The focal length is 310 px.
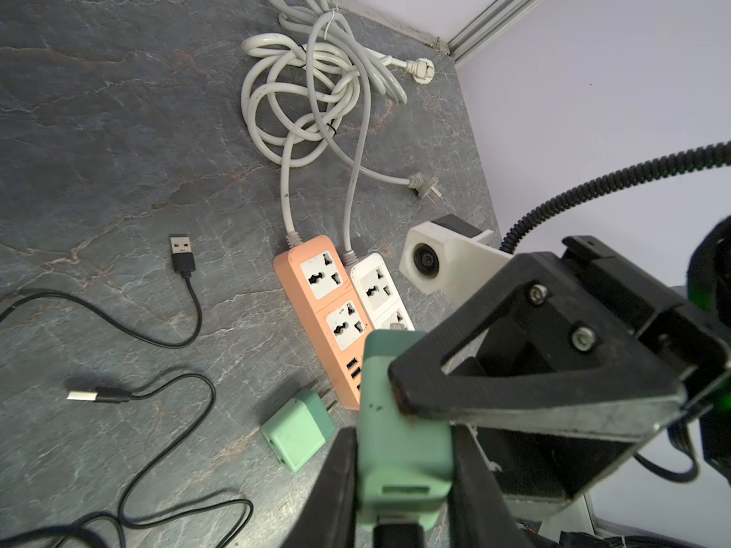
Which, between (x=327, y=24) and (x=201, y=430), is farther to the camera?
(x=327, y=24)

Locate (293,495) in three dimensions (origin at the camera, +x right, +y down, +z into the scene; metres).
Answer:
(-0.059, 0.176, 0.270)

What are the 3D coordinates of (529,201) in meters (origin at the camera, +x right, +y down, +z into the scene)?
(0.326, -0.134, 0.580)

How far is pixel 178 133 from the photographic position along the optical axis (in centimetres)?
26.4

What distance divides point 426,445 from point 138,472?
0.755 ft

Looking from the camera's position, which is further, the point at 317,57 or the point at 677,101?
the point at 677,101

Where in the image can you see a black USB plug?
[399,537]

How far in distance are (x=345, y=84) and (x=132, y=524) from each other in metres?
0.398

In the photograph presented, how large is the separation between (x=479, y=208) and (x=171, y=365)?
50.0 centimetres

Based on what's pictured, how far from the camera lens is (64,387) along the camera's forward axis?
0.203 metres

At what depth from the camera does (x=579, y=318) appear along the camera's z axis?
0.085 m

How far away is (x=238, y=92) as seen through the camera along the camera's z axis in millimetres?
301

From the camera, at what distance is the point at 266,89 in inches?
11.25

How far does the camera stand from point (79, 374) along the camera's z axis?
20.7 centimetres

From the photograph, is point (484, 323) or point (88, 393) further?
point (88, 393)

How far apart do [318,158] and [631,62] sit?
50.5 centimetres

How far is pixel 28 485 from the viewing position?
0.620 ft

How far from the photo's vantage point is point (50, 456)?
0.639 feet
